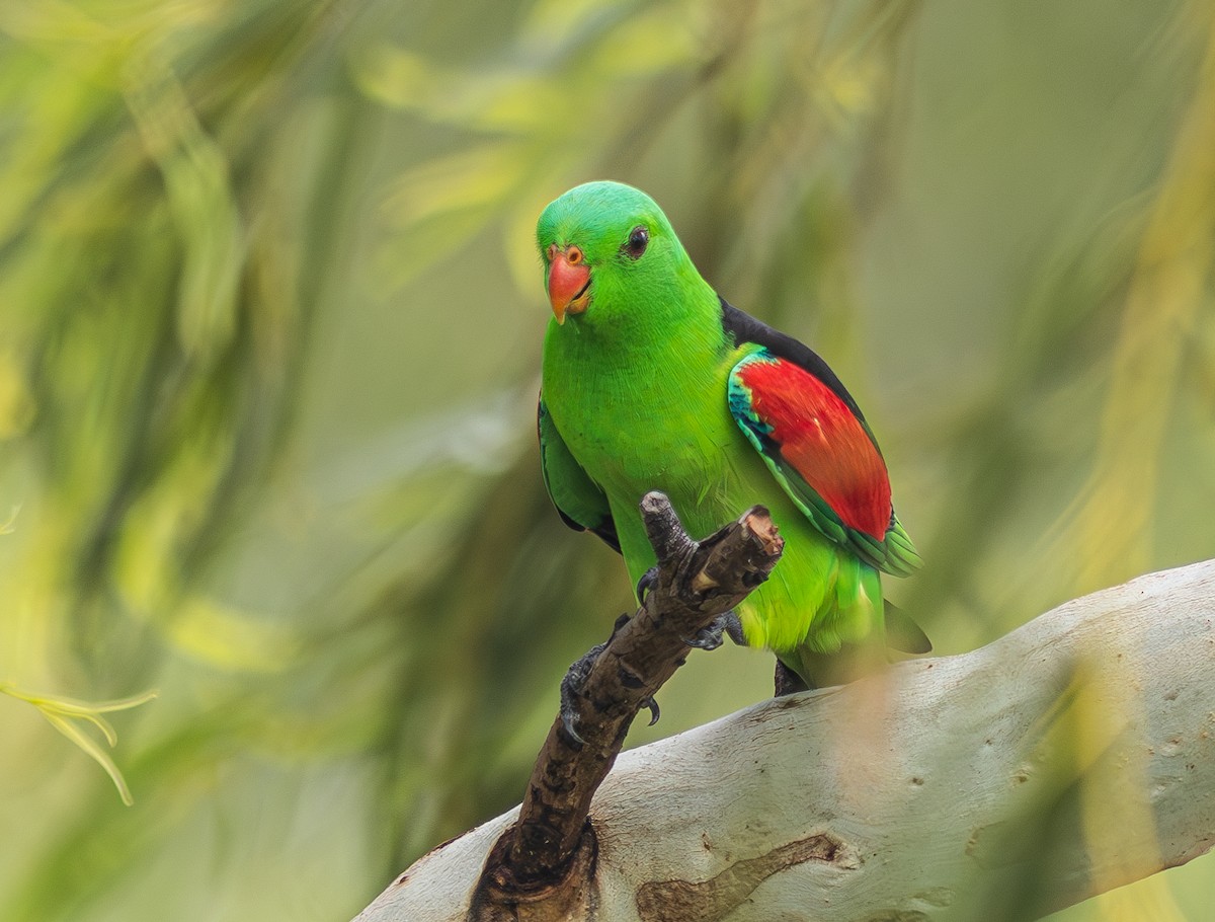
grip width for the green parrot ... 9 cm
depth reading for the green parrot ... 64 cm
